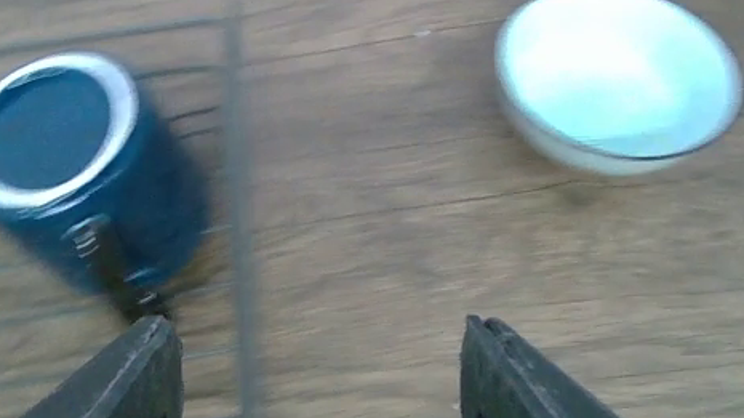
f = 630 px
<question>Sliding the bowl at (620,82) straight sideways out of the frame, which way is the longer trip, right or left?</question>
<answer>left</answer>
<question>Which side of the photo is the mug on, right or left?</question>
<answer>left</answer>
